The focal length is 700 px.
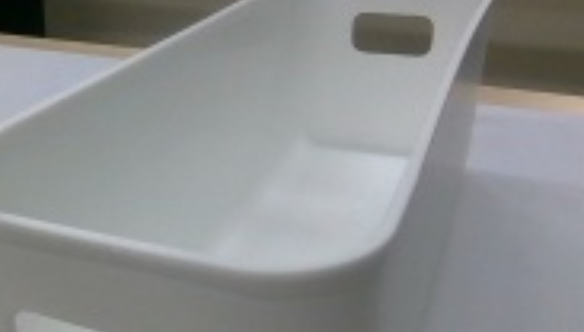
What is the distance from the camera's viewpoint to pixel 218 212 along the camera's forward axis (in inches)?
11.48

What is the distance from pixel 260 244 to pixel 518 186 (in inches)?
5.63

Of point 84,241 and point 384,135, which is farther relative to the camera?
point 384,135

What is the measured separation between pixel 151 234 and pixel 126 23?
163.6 cm

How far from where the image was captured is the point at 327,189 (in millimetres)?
344

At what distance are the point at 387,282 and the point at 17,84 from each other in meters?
0.44

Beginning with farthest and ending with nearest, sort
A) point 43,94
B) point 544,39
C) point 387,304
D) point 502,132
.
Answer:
point 544,39, point 43,94, point 502,132, point 387,304

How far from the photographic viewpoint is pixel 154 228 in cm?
23.9

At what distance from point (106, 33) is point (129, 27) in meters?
0.07

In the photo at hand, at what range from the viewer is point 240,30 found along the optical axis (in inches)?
11.36

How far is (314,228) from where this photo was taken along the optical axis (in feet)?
1.03

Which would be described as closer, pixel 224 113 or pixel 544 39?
pixel 224 113

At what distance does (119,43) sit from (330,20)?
154.6cm

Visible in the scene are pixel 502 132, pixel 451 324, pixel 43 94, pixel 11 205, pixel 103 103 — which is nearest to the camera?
pixel 11 205

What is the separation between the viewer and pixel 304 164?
1.209 ft

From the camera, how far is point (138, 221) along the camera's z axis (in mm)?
227

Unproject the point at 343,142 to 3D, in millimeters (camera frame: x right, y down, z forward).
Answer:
(26, -13, 386)

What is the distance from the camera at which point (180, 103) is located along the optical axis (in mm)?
244

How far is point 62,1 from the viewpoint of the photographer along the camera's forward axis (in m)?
1.81

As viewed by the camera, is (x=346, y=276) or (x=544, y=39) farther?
(x=544, y=39)

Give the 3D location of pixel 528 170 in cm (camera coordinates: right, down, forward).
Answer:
(11.9, 0.3, 37.7)

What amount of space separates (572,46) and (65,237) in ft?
4.98

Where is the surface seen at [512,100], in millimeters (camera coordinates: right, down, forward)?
(154, -46, 520)
